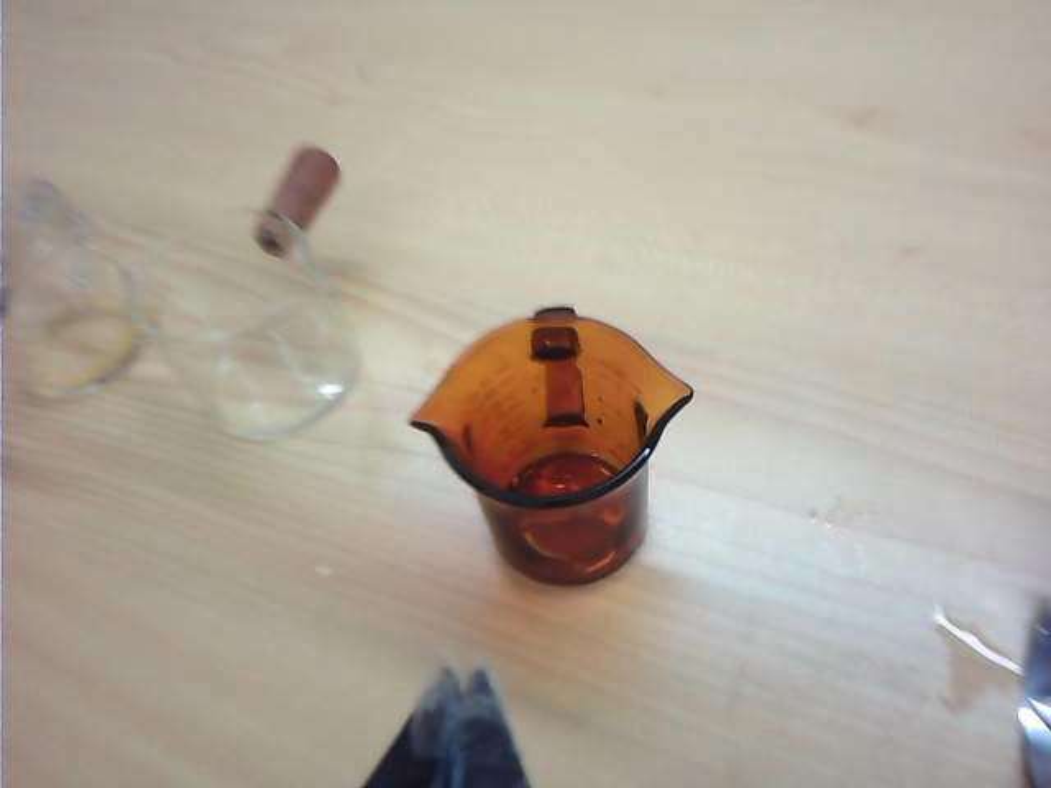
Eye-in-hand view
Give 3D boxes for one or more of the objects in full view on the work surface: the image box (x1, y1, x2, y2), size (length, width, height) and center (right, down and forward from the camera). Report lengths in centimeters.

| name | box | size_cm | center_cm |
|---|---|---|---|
| amber glass measuring cup | [412, 307, 693, 583] | [5.9, 5.7, 6.2] | [1.0, 2.0, 21.3] |
| clear glass cup | [130, 210, 360, 440] | [13.1, 7.1, 4.3] | [-11.7, -4.5, 29.2] |

